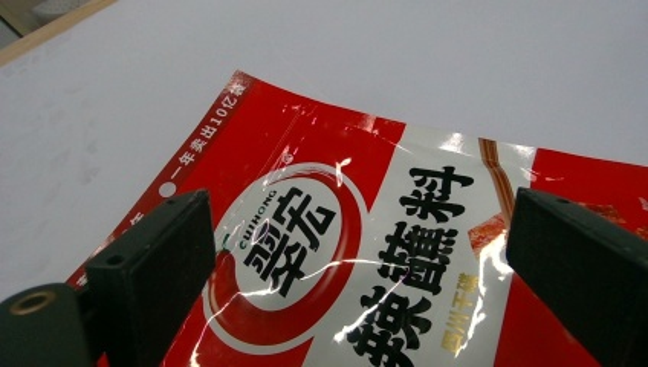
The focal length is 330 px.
How far is point x=174, y=165 from me, looking through this camera?
About 167mm from the camera.
Find the distance between point x=29, y=57 and the camera.
Approximately 277mm.
how far away is point x=538, y=324 from the camera in this shot
That's 103mm.
Which of point x=407, y=97 and point x=304, y=225 is the camera farther from?
Point x=407, y=97, I'd say.
what is distance of point x=578, y=89 to the camera
About 165mm from the camera.
If I drew a straight line from point x=407, y=97 to point x=538, y=324, how long would it be?
approx 123mm
